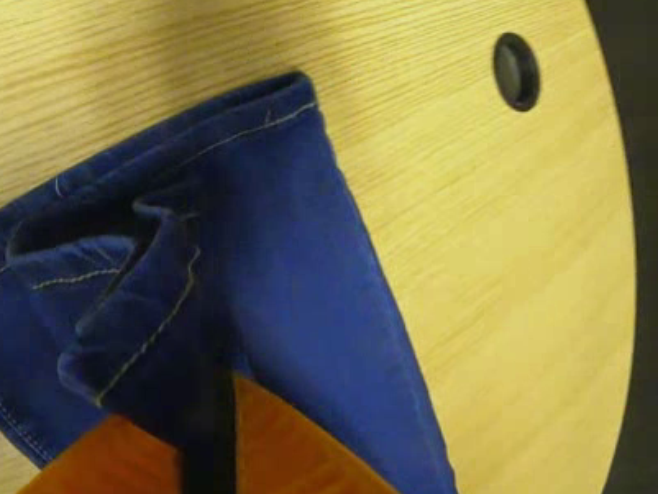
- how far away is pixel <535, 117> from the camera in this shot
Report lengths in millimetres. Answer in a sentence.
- I'd estimate 378 mm.
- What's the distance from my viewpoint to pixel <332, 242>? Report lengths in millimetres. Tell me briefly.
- Depth: 267 mm.
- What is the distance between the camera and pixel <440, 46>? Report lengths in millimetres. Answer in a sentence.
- Its depth is about 308 mm.
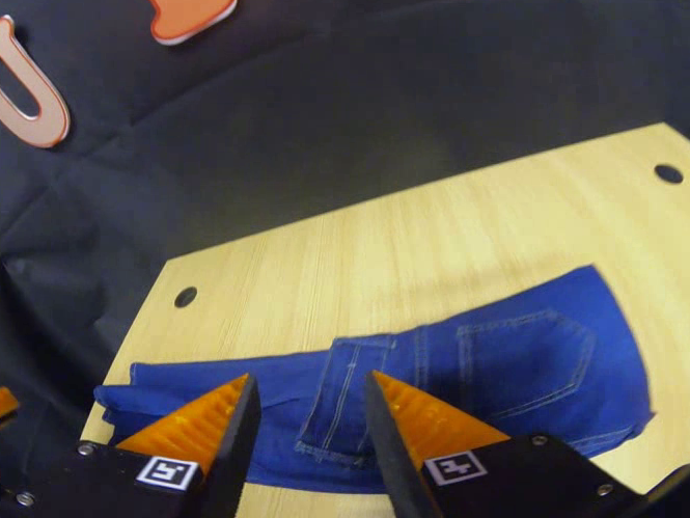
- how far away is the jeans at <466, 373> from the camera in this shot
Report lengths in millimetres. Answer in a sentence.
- I'd estimate 276 mm.
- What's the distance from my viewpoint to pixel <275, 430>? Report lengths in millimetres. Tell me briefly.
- Depth: 289 mm.
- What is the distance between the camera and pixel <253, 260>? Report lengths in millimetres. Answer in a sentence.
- Its depth is about 556 mm.
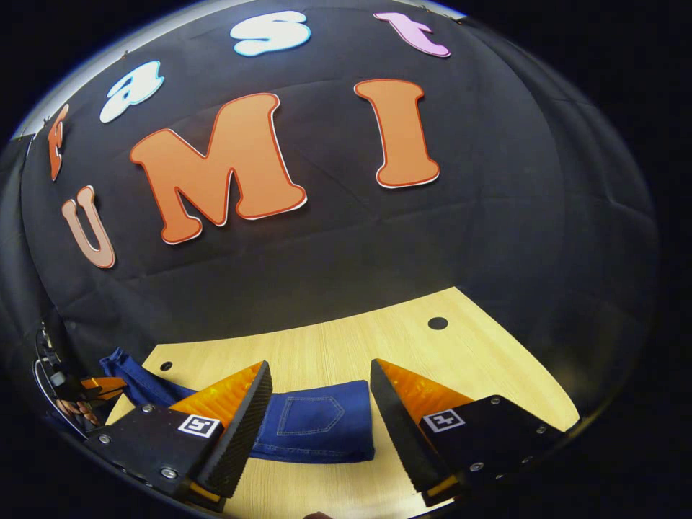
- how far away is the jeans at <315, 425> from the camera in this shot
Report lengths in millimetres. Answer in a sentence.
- I'd estimate 316 mm.
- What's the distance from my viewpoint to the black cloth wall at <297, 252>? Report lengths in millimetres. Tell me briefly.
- Depth: 531 mm.
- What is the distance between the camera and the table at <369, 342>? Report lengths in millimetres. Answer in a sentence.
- Its depth is about 569 mm.
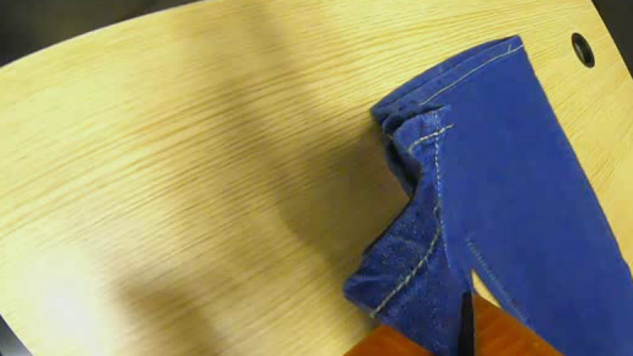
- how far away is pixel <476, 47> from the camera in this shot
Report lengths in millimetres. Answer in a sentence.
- I'd estimate 323 mm.
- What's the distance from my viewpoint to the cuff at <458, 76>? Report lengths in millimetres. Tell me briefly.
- Depth: 302 mm.
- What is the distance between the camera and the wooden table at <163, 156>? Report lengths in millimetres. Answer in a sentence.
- Its depth is about 211 mm.
